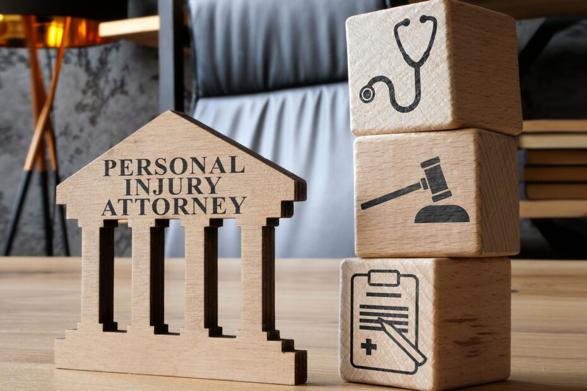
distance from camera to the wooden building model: 301 millimeters.
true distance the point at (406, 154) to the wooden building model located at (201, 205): 65 millimeters.
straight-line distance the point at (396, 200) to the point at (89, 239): 100 millimeters.
